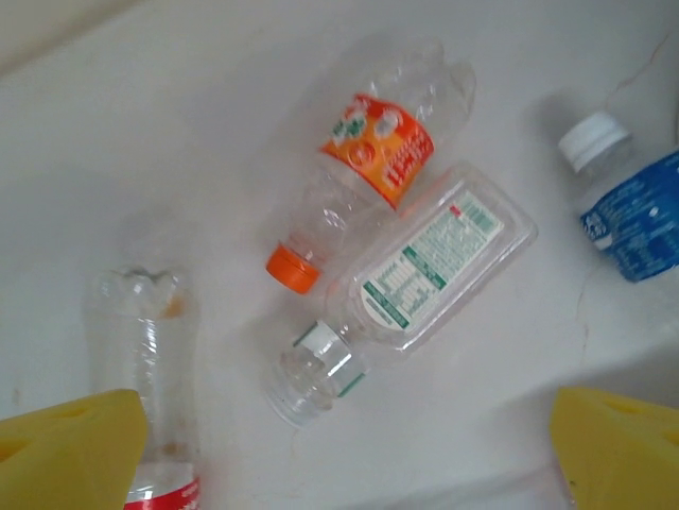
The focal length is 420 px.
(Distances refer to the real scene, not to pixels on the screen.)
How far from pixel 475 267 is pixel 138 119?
0.253 metres

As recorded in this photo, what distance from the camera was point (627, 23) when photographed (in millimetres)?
272

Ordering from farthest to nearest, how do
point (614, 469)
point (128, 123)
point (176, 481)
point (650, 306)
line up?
point (128, 123), point (650, 306), point (176, 481), point (614, 469)

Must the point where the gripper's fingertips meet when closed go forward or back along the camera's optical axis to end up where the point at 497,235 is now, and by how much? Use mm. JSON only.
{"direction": "forward", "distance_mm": 109}

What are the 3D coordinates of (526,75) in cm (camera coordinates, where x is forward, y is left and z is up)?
(27.3, -12.3, 11.8)

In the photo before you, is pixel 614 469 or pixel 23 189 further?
pixel 23 189

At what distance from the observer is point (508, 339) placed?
0.820 feet

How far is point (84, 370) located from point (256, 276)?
131 millimetres

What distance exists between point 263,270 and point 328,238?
0.202 feet

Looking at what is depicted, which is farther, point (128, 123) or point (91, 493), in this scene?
point (128, 123)

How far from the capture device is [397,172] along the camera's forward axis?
0.224 metres

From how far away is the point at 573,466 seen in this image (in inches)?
3.39

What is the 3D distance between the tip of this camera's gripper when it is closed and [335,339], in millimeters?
140

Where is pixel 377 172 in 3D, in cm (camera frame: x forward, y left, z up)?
(21.8, -1.9, 4.3)

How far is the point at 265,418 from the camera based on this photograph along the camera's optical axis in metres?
0.258

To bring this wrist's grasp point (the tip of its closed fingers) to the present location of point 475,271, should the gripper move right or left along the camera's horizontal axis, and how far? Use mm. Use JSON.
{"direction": "right", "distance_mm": 64}

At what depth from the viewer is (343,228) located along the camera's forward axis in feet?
0.742

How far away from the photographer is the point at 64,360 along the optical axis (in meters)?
0.277

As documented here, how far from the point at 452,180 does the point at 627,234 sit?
92mm

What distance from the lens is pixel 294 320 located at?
0.870 feet

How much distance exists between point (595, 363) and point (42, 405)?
0.350 meters

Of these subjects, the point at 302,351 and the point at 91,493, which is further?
the point at 302,351

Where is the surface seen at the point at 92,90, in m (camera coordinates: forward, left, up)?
(0.305, 0.183, 0.120)

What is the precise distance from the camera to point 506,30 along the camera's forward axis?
0.917ft

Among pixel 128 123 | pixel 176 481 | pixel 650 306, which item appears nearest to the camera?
pixel 176 481

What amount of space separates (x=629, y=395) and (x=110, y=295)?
1.075 feet

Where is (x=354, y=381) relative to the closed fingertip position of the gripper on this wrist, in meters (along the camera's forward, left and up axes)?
(0.128, -0.006, -0.033)
